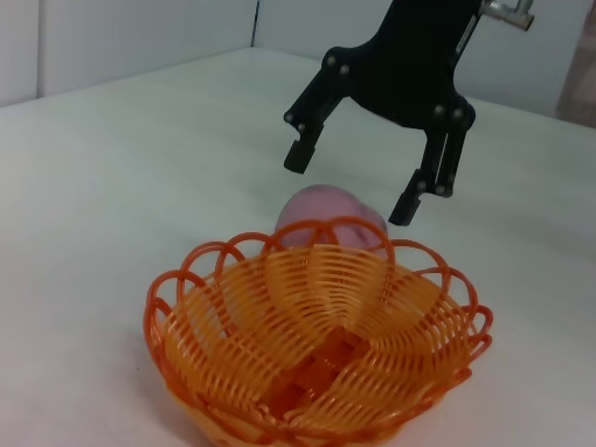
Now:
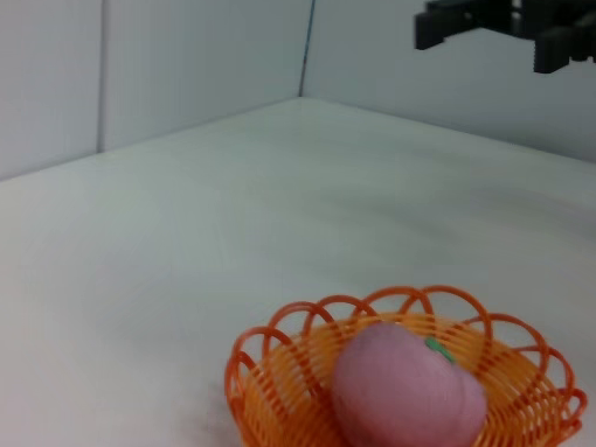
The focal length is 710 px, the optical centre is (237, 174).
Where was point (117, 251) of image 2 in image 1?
[49, 197]
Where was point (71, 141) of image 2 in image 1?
[4, 85]
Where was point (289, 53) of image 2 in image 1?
[238, 1]
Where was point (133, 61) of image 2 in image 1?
[71, 2]
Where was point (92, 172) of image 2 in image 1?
[27, 118]
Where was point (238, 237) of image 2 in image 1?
[177, 185]
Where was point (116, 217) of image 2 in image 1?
[49, 164]
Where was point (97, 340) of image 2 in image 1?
[22, 286]
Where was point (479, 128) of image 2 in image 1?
hidden
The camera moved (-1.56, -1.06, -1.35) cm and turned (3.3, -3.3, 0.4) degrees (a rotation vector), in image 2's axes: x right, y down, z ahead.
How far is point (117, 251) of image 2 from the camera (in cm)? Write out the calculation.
Match in image 1: (49, 197)
Lens distortion: small
Without the rotation = (49, 197) rotated by (-3.3, 3.3, -0.4) degrees = (92, 239)
Parallax in x = 92 - 117 = -25 px
Pixels from centre = 92 - 237 = -145 px
Depth = (focal length * move right - pixels from centre * move ahead) / parallax = (710 * (-1.56) - (-145) * (-1.35)) / (-25) = (-1107.6 - 195.75) / (-25) = -1303.35 / (-25) = 52.1 cm
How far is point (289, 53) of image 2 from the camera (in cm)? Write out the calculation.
Match in image 1: (238, 1)
Lens distortion: small
Without the rotation = (238, 1) rotated by (-3.3, 3.3, -0.4) degrees = (278, 43)
Parallax in x = 278 - 289 = -11 px
Pixels from centre = 278 - 237 = 41 px
Depth = (focal length * move right - pixels from centre * move ahead) / parallax = (710 * (-1.56) - 41 * (-1.35)) / (-11) = (-1107.6 - (-55.35)) / (-11) = -1052.25 / (-11) = 95.7 cm
